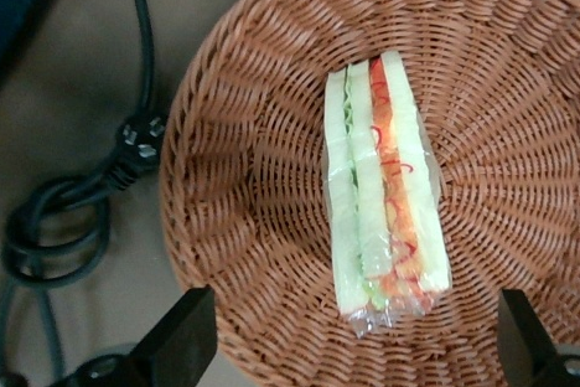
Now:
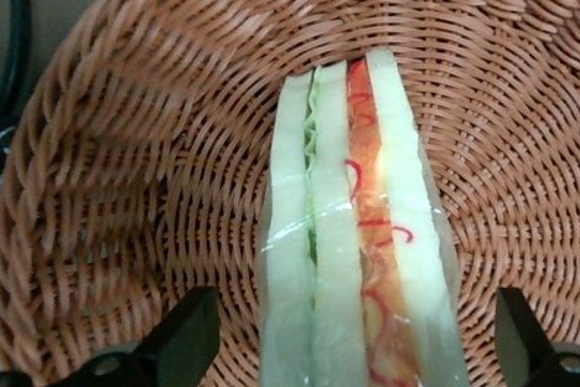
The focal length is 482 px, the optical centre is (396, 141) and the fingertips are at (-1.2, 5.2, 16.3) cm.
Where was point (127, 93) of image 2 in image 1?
[228, 92]
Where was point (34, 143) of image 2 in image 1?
[179, 127]
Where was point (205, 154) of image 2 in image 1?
[277, 128]
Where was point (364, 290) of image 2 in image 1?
[386, 199]
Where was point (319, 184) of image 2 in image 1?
[355, 141]
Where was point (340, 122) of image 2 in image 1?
[366, 102]
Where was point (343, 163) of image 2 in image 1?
[370, 128]
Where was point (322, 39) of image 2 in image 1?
[351, 44]
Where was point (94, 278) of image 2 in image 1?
[216, 211]
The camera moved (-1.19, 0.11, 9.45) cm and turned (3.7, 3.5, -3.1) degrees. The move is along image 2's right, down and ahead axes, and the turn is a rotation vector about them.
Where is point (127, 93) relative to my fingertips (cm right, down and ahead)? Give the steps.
Match in image 1: (228, 92)
Lens distortion: small
Without the rotation = (228, 92) rotated by (-3.7, -3.5, 3.1) degrees = (197, 113)
Shift in x = 197 - 127 = 70 px
Pixels from centre = 197 - 396 = -199 px
Depth = (focal length · move right - pixels from centre · move ahead) / shift = (482 · (-1.19) - (-199) · 9.45) / 70 = (-573.58 - (-1880.55)) / 70 = 1306.97 / 70 = 18.7 cm
Right of the camera = (x - centre x) · depth / focal length = (127 - 396) · 18.7 / 482 = -10.4 cm
Down from the camera = (y - centre y) · depth / focal length = (93 - 141) · 18.7 / 482 = -1.9 cm
Offset = (right, down, depth) - fingertips = (-10.4, -1.9, 18.7) - (-1.2, 5.2, 16.3) = (-9.2, -7.1, 2.4) cm
Would closing now pinch that exact spot? no
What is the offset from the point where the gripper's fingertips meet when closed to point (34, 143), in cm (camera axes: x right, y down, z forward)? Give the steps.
Match in image 1: (179, 127)
Lens distortion: small
Without the rotation = (179, 127) rotated by (-3.7, -3.5, 3.1) degrees = (143, 145)
Shift in x = 143 - 34 = 109 px
Pixels from centre = 143 - 396 = -253 px
Depth = (focal length · move right - pixels from centre · move ahead) / shift = (482 · (-1.19) - (-253) · 9.45) / 109 = (-573.58 - (-2390.85)) / 109 = 1817.27 / 109 = 16.7 cm
Right of the camera ≈ -12.7 cm
Down from the camera ≈ 0.1 cm
Offset = (right, down, depth) - fingertips = (-12.7, 0.1, 16.7) - (-1.2, 5.2, 16.3) = (-11.5, -5.1, 0.4) cm
Would closing now pinch that exact spot? no
